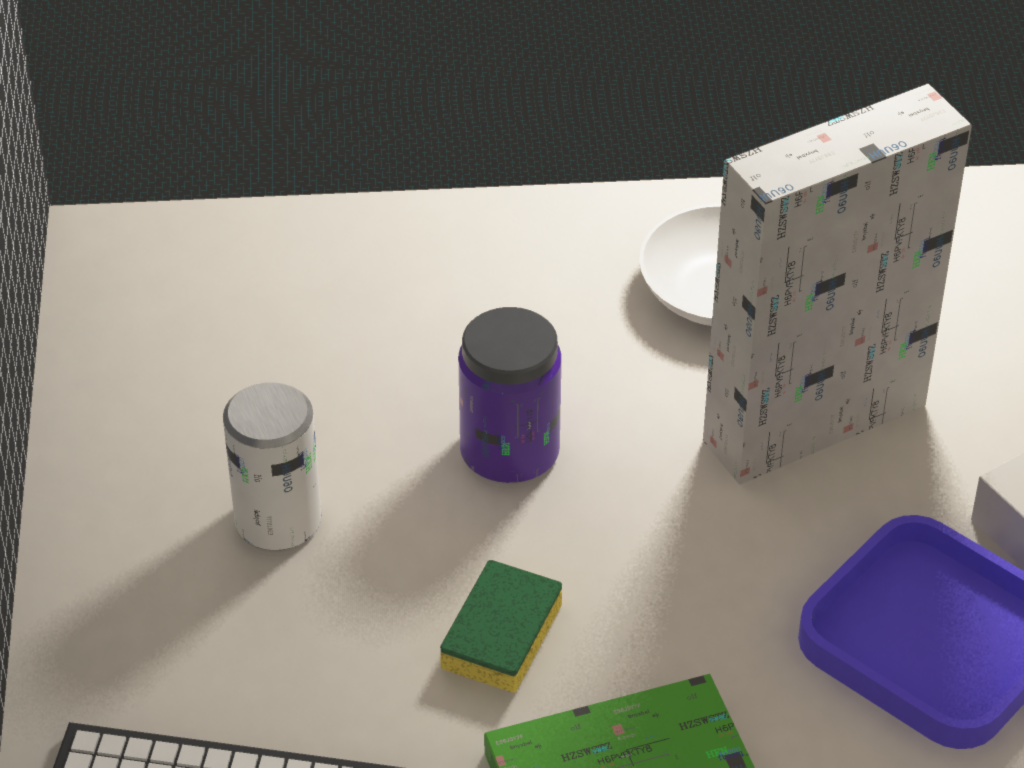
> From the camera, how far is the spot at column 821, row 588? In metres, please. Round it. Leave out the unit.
1.9
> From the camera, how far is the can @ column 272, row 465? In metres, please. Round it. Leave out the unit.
1.9
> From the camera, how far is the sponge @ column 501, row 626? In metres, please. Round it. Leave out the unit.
1.9
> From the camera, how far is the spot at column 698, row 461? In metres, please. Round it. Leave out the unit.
2.0
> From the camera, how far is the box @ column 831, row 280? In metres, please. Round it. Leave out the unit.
1.9
